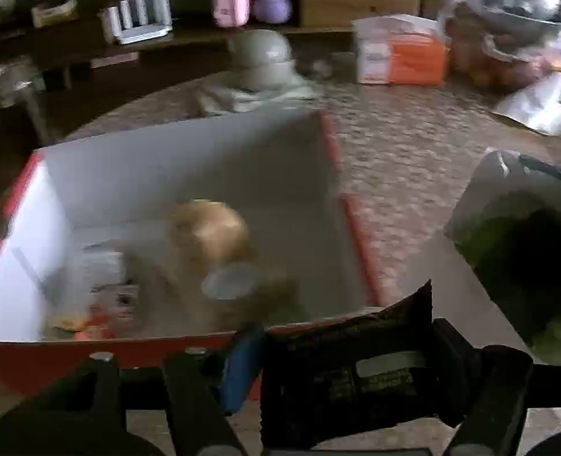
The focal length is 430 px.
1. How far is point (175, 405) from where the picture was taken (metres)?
Somewhere near 0.077 m.
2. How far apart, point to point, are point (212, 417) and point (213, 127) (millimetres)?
I get 326 mm.
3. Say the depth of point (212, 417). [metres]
I'd estimate 0.073 m.
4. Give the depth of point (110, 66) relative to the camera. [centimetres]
190.2 cm, roughly.
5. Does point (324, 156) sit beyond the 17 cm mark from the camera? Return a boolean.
true
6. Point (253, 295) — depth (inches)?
Around 11.9 in.
